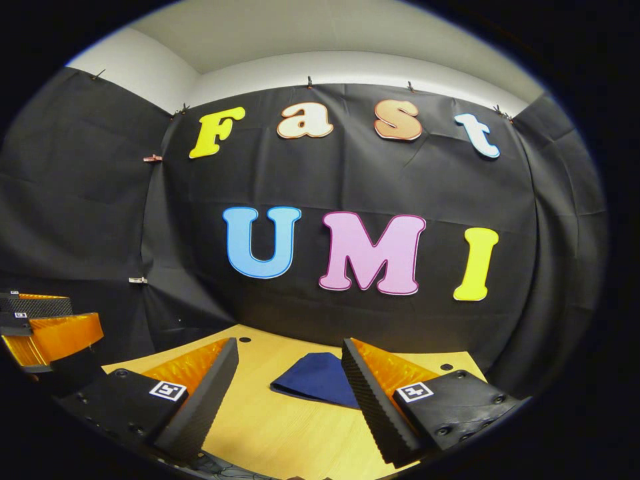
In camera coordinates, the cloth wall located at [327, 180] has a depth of 0.80 meters.
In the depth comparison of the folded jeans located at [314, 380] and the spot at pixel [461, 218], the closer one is the folded jeans located at [314, 380].
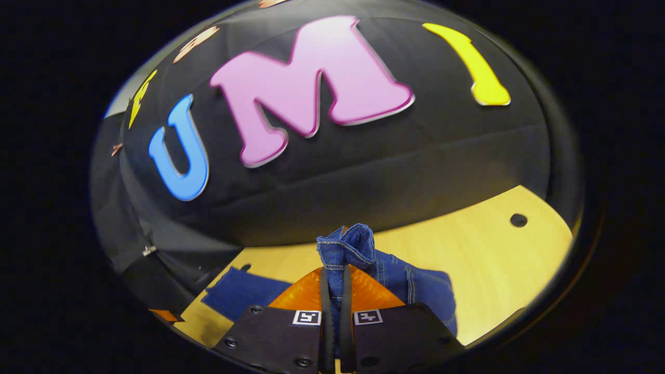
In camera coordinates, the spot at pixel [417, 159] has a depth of 0.29 meters.
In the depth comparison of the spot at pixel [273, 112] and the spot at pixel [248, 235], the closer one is the spot at pixel [273, 112].
